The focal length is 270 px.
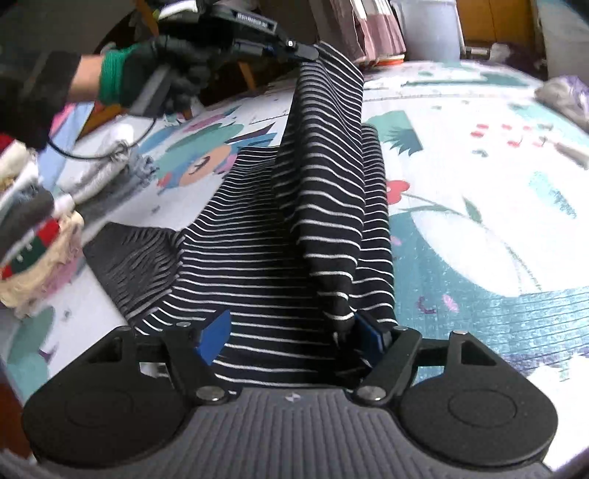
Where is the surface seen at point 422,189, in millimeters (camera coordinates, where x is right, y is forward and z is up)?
(146, 269, 65)

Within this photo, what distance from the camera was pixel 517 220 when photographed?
0.640 ft

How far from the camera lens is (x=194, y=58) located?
0.23 meters

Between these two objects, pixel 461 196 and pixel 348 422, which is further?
pixel 461 196

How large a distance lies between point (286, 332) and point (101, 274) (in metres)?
0.32

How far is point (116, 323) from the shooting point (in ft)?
0.85

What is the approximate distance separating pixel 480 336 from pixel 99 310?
401 mm

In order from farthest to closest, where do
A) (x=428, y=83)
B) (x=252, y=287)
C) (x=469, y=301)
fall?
(x=428, y=83) > (x=252, y=287) > (x=469, y=301)

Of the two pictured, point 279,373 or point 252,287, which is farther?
point 252,287

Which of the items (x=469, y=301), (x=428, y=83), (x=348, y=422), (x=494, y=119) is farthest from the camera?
(x=428, y=83)

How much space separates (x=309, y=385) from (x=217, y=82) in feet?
5.14

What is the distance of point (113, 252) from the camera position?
0.37 metres

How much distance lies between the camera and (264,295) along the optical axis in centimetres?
21.9

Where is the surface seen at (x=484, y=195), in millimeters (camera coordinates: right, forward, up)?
(209, 233, 57)

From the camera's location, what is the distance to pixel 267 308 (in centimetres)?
20.8

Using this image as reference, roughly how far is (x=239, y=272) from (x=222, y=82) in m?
1.43

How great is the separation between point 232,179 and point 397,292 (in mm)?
289

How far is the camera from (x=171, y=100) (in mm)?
251

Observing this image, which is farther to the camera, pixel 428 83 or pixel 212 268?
pixel 428 83

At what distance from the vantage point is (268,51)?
272 mm

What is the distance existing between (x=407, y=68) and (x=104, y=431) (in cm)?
119.5

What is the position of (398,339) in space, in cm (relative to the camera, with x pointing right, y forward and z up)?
(3.7, 8.2, -3.0)

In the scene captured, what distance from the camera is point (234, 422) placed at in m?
0.05
